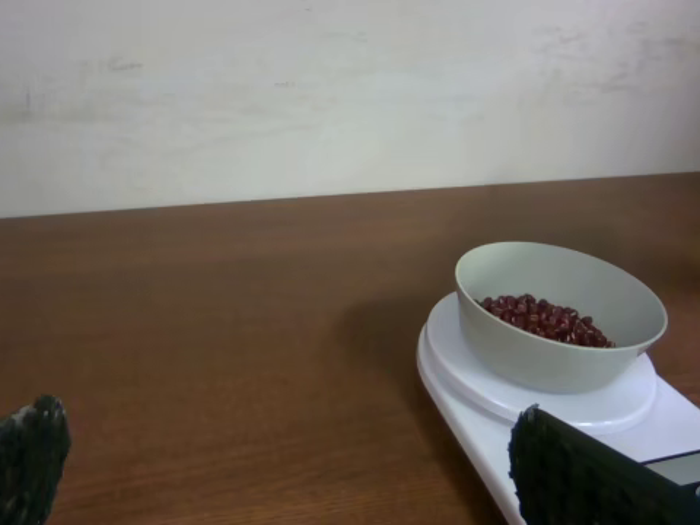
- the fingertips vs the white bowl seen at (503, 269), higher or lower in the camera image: Lower
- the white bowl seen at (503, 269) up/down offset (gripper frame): Down 8 cm
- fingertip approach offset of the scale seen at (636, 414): 13 cm
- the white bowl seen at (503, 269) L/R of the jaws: Right
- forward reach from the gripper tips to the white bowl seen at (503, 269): 24 cm
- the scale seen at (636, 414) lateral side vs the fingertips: Right
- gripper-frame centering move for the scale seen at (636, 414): Right 19 cm, down 12 cm
